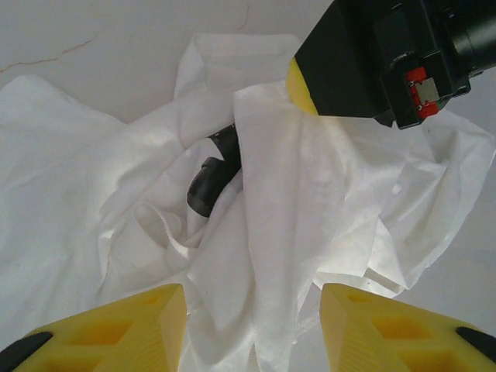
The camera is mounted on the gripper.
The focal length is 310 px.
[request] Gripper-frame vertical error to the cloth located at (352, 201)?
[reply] The up/down move of the end effector in its own frame that lines it up with the cloth located at (352, 201) is 32mm down.
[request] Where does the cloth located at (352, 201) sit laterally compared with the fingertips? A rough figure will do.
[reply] The horizontal offset in the image from the tool tip to the cloth is 71mm right.
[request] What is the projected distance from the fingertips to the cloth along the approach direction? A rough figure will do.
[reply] The remaining forward travel before the fingers are even with the cloth is 121mm.
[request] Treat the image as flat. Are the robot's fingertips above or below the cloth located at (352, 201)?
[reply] The robot's fingertips appear below the cloth located at (352, 201) in the image.
